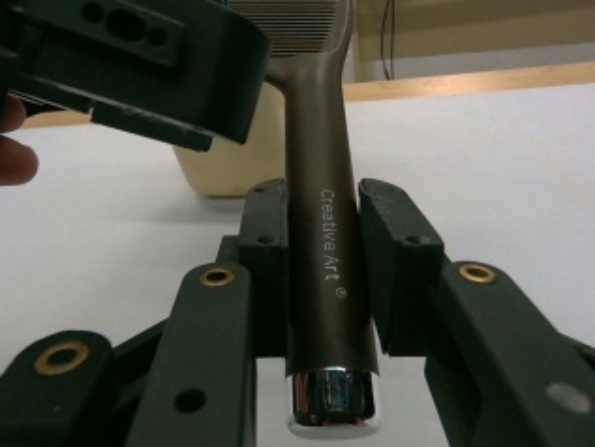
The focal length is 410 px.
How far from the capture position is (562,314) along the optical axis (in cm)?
18.6

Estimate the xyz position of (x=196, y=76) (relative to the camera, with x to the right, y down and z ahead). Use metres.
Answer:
(-0.019, -0.028, 0.078)

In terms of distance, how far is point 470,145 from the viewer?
0.313 m

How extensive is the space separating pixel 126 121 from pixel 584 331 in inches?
8.08

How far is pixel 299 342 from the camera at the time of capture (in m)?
0.077

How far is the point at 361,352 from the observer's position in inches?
3.02

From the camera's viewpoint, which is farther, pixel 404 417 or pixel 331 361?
pixel 404 417

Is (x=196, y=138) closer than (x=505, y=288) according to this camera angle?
No

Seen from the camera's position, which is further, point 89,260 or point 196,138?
point 89,260

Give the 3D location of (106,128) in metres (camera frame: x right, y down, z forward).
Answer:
(-0.225, -0.112, 0.476)

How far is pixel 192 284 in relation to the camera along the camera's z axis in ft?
0.217

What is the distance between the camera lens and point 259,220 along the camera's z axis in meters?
0.081

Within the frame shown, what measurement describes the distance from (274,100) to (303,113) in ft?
0.546

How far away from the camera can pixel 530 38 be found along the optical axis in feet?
4.929

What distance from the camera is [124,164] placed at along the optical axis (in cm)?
39.1

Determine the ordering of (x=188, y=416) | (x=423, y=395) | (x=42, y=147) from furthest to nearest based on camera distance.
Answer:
1. (x=42, y=147)
2. (x=423, y=395)
3. (x=188, y=416)

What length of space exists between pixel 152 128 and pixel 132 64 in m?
0.072

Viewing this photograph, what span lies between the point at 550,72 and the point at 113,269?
470 mm

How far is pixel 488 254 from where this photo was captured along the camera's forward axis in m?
0.223

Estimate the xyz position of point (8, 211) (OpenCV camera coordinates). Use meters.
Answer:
(-0.257, -0.011, 0.357)

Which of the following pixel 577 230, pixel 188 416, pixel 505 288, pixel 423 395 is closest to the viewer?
pixel 188 416

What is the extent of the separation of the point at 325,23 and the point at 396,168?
179mm

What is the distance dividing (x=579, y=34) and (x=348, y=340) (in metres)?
1.859
